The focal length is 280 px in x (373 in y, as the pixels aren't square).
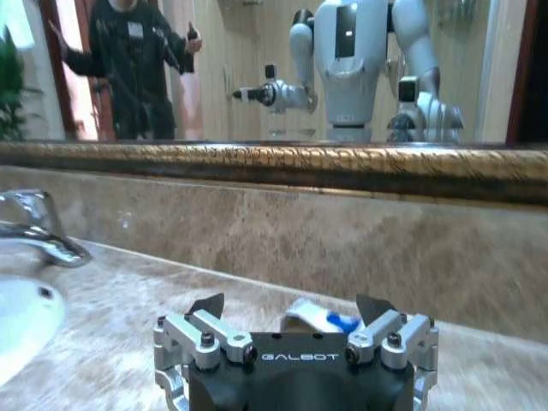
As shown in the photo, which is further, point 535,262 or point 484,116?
point 484,116

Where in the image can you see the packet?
(318, 319)

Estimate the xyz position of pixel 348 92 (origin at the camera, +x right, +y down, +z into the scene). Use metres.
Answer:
(0.271, -0.343, 1.064)

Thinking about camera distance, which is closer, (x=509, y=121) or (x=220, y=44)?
(x=509, y=121)

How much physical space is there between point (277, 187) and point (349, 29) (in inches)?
31.33

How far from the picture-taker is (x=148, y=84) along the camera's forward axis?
1488 mm

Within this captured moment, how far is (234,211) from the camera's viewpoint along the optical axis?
0.47 meters

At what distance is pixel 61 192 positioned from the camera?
662 mm

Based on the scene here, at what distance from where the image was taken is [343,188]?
38.5cm

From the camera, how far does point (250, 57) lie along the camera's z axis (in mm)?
2525

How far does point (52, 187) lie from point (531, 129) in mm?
1588

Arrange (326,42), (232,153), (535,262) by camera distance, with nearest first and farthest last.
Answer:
(535,262) < (232,153) < (326,42)

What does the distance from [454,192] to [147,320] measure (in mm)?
434

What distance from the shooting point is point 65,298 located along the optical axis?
0.47 metres

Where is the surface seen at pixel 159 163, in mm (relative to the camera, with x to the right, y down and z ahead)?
(-215, -65, 508)

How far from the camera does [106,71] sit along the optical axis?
4.698ft

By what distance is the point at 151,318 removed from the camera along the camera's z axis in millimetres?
414

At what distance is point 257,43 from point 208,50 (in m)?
0.59
